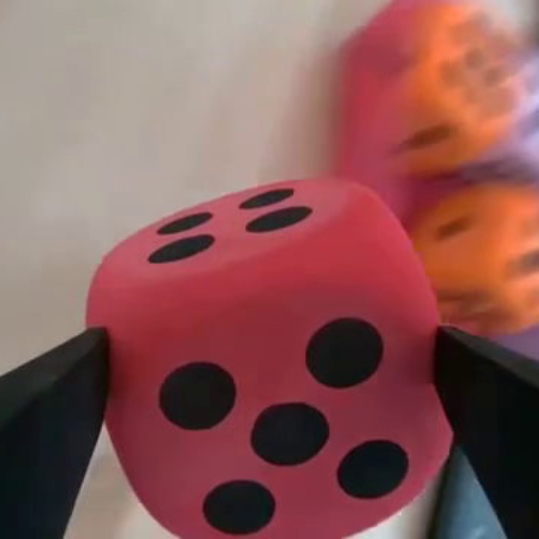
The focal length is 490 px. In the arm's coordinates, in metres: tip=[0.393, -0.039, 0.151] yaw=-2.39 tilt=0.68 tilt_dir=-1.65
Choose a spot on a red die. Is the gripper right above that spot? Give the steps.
Red die: pixel (270, 360)
Where the gripper would land: (278, 348)
Gap right in the image ≈ -0.006 m
Gap up in the image ≈ -0.002 m
Image right, in the arm's axes = (cos(yaw), sin(yaw)) = (cos(-2.39), sin(-2.39)) = (-0.731, -0.683)
Image up, in the arm's axes = (-sin(yaw), cos(yaw)) = (0.683, -0.731)
Move = gap right · image right + gap up · image up = -0.006 · (-0.731, -0.683) + (-0.002) · (0.683, -0.731) = (0.003, 0.006) m
Target = tip + move = (0.393, -0.039) + (0.003, 0.006) = (0.396, -0.033) m
Length of the move = √(0.003² + 0.006²) = 0.007 m
Lined up (within 0.02 m)? 0.007 < 0.02, so yes
